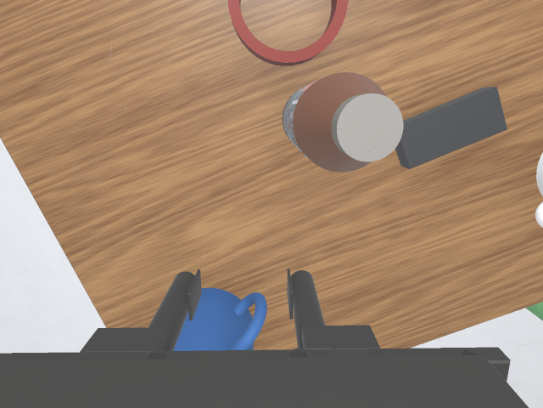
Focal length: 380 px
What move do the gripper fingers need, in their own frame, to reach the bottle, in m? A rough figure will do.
Right 0.05m / up 0.06m / forward 0.03m.
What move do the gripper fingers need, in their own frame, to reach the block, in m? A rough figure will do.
Right 0.17m / up 0.05m / forward 0.19m.
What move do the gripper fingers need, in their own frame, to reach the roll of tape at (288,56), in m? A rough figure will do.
Right 0.03m / up 0.11m / forward 0.18m.
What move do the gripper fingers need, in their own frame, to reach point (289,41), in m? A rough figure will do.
Right 0.03m / up 0.12m / forward 0.21m.
